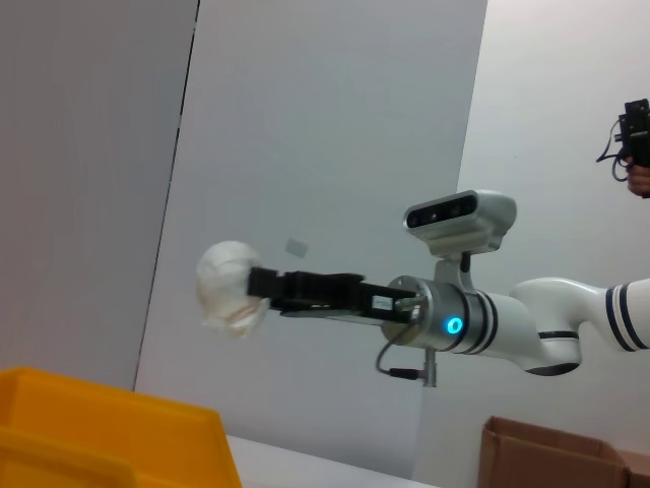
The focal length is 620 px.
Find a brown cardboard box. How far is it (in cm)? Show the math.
Position in the image: (522, 454)
Edges: (481, 452), (615, 452)
Size in pixels = 615 − 481 = 134 px
True size ≈ 49.2 cm
Distance from the camera = focal length × true size ÷ size in pixels = 620 × 49.2 ÷ 134 = 227.6 cm
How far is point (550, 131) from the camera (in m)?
2.264
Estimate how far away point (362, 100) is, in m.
0.845
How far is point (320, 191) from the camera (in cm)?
84.9
